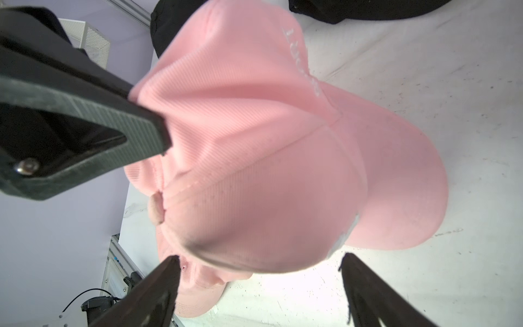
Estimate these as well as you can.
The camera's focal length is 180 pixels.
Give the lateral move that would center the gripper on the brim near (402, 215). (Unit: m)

Right by 0.153 metres

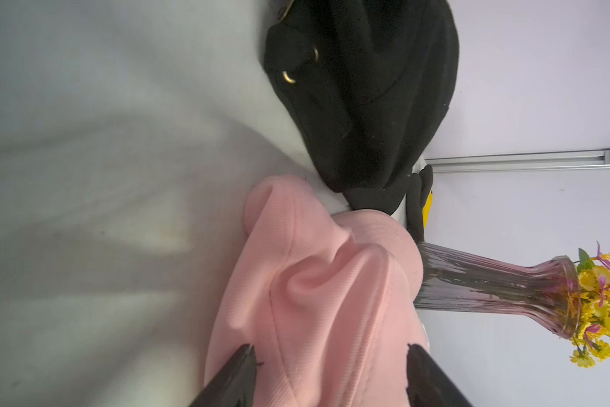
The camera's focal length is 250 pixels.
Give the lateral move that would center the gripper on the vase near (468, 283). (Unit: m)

Right by 0.192 metres

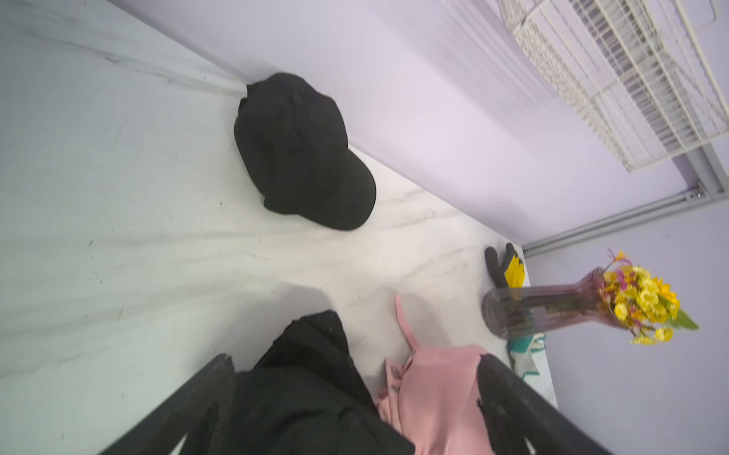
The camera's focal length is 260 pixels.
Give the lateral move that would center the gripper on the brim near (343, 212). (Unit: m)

Left by 0.028 metres

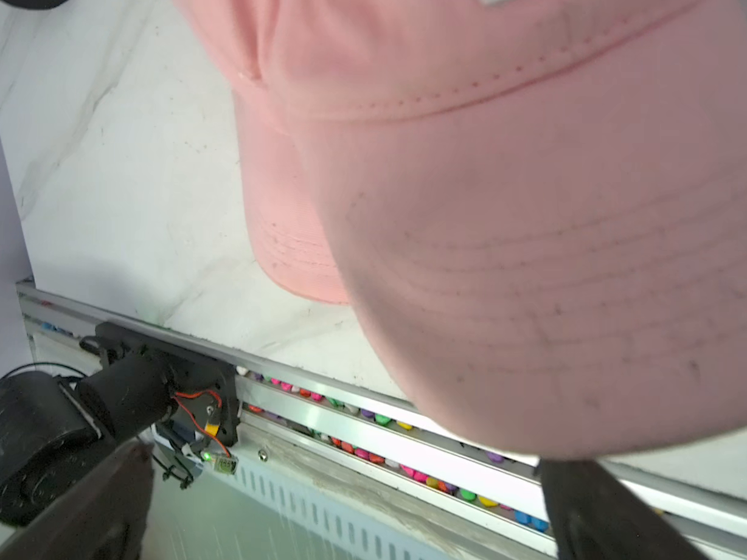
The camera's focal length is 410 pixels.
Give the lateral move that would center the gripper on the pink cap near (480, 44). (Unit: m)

Right by 0.028 metres

